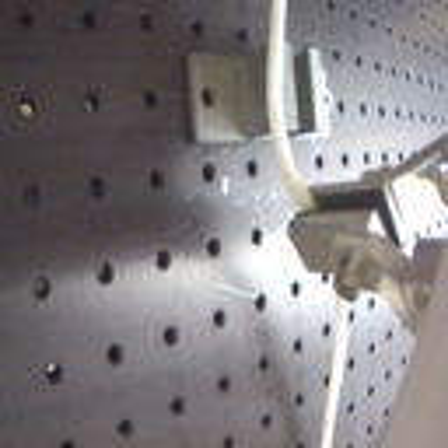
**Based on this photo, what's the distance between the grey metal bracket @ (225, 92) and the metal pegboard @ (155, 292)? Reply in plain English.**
Approximately 0.071m.

